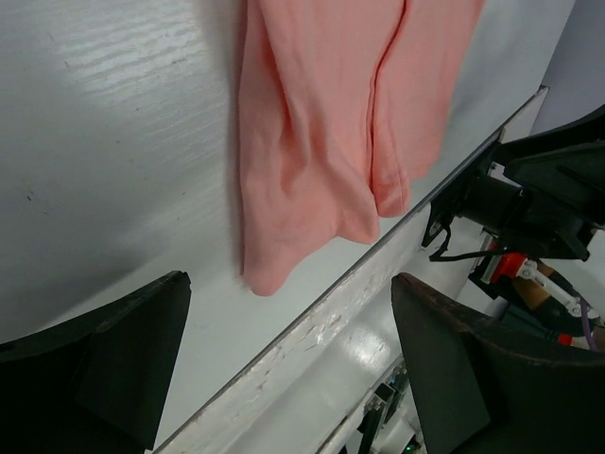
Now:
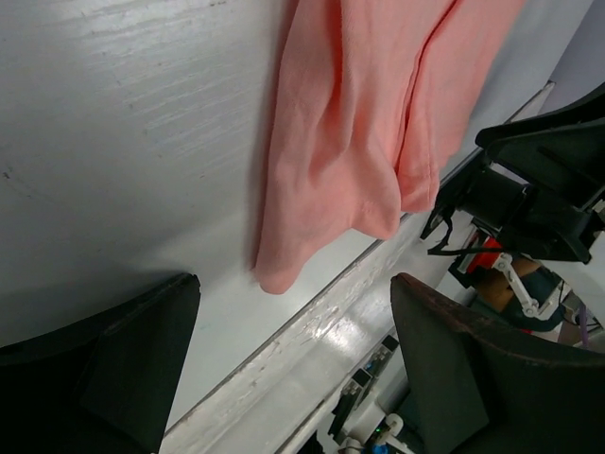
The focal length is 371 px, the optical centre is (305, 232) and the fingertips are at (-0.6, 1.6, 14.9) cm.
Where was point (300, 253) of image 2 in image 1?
[282, 257]
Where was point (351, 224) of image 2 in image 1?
[335, 232]
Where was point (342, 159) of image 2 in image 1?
[310, 173]
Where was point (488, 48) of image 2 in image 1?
[449, 65]
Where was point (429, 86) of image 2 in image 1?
[389, 104]
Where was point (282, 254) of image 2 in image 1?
[263, 258]
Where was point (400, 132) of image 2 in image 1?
[368, 147]
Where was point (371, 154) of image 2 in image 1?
[334, 167]
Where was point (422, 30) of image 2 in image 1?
[368, 59]
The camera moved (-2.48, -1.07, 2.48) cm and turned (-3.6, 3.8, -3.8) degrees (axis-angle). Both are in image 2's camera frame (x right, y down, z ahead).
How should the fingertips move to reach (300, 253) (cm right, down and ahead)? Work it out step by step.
In image 1: (282, 257)
Lens distortion: small
With the camera's turn undone = (282, 257) rotated by (3.6, -3.8, 3.8) degrees = (256, 231)
Disparity in x = 256 - 300 = -44 px
Pixels from centre = 256 - 305 = -49 px
Depth = (focal length * move right - pixels from centre * move ahead) / disparity = (371 * (-2.48) - (-49) * 2.48) / (-44) = (-920.08 - (-121.52)) / (-44) = -798.56 / (-44) = 18.1 cm
Right of the camera = (x - centre x) * depth / focal length = (300 - 305) * 18.1 / 371 = -0.2 cm
Down from the camera = (y - centre y) * depth / focal length = (253 - 232) * 18.1 / 371 = 1.0 cm
Offset = (right, down, depth) - fingertips = (-0.2, 1.0, 18.1) - (-0.6, 1.6, 14.9) = (0.4, -0.6, 3.2) cm
If I closed now, would that point be between the fingertips? no
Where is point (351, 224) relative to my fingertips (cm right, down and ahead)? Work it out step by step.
In image 1: (335, 232)
Lens distortion: small
With the camera's turn undone = (335, 232) rotated by (3.6, -3.8, 3.8) degrees = (311, 210)
Disparity in x = 311 - 351 = -40 px
Pixels from centre = 311 - 305 = 6 px
Depth = (focal length * move right - pixels from centre * move ahead) / disparity = (371 * (-2.48) - 6 * 2.48) / (-40) = (-920.08 - 14.88) / (-40) = -934.96 / (-40) = 23.4 cm
Right of the camera = (x - centre x) * depth / focal length = (351 - 305) * 23.4 / 371 = 2.9 cm
Down from the camera = (y - centre y) * depth / focal length = (224 - 232) * 23.4 / 371 = -0.5 cm
Offset = (right, down, depth) - fingertips = (2.9, -0.5, 23.4) - (-0.6, 1.6, 14.9) = (3.5, -2.1, 8.5) cm
If I closed now, would that point be between the fingertips? no
